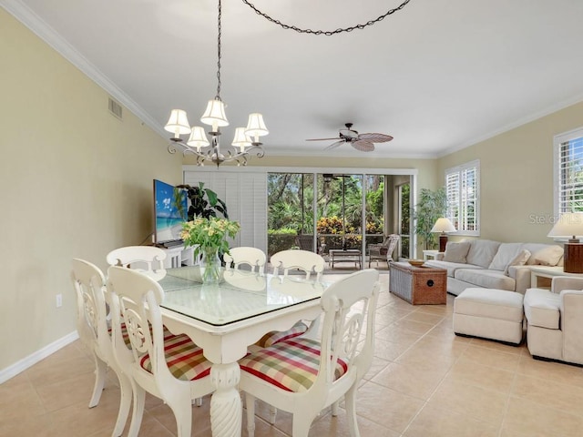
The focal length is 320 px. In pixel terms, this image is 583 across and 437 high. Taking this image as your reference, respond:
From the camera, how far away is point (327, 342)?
1268 millimetres

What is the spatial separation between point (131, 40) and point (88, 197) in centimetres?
158

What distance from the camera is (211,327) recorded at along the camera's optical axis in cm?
128

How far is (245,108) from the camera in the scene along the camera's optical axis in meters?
4.38

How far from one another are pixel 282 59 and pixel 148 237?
128 inches

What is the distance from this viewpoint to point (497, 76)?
3.39 m

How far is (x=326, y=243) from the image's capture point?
711cm

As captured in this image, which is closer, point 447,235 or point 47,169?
point 47,169

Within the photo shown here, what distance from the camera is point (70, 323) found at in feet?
9.98

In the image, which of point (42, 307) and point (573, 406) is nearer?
point (573, 406)

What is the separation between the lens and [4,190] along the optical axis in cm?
226

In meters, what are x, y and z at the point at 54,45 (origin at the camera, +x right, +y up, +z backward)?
(-2.02, 1.47, -2.72)

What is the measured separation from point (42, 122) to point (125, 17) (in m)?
1.09

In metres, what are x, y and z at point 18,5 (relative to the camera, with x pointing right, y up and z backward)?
(-1.95, 1.52, -2.29)

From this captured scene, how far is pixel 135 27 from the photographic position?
8.33 feet

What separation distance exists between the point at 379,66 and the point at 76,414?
3649mm

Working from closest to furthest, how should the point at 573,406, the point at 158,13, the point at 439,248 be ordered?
1. the point at 573,406
2. the point at 158,13
3. the point at 439,248

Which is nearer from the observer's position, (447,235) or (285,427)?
(285,427)

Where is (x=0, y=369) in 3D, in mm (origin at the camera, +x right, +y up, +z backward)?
(-2036, -1055, -2240)

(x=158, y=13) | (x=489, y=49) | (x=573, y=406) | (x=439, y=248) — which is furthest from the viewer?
(x=439, y=248)

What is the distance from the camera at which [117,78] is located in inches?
137

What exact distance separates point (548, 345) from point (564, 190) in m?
2.57

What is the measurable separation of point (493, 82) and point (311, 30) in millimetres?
2268
